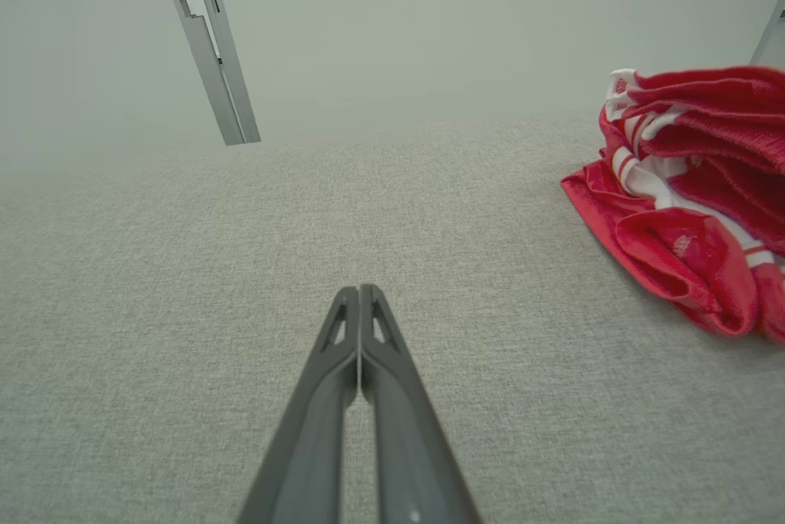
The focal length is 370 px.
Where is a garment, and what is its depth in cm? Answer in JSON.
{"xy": [698, 196], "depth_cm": 19.0}
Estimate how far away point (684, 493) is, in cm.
12.2
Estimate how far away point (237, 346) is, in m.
0.188
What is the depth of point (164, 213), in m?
0.292
